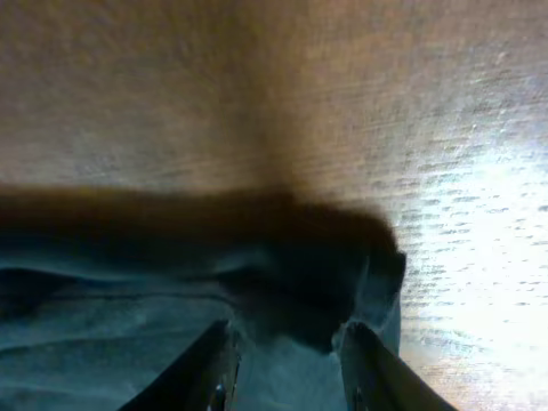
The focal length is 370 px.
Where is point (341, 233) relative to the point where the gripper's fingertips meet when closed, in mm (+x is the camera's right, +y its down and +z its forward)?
(16, -26, 12)

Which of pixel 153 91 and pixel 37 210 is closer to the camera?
pixel 153 91

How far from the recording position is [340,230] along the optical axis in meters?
0.11

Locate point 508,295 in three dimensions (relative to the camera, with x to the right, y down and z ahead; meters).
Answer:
(0.073, 0.028, 0.111)

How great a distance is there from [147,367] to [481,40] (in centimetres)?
14.0

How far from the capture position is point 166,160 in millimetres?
102

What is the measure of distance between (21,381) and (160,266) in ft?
0.28

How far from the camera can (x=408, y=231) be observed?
0.342 feet

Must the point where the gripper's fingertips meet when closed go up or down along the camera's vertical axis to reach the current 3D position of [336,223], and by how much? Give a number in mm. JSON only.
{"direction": "up", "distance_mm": 29}

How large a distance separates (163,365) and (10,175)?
0.08m

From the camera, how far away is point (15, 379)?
0.14m

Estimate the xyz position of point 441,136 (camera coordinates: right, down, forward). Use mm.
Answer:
(41, -17, 89)

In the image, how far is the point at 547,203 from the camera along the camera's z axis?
95 mm

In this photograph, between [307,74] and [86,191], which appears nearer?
[307,74]

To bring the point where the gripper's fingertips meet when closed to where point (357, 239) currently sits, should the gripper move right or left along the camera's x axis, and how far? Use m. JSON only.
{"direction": "right", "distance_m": 0.021}

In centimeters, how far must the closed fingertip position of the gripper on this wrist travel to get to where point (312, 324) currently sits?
1.6

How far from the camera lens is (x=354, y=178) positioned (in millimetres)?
98

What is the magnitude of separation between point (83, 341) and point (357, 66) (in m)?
0.12

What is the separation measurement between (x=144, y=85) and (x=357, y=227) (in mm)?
68

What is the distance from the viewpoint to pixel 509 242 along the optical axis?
10.2 centimetres

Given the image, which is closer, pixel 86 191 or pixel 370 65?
pixel 370 65

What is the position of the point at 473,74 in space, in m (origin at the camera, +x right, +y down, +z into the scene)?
(0.045, -0.030, 0.081)

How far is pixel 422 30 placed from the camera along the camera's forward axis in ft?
0.26

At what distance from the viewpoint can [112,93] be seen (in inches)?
3.71

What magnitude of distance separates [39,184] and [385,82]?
0.10m
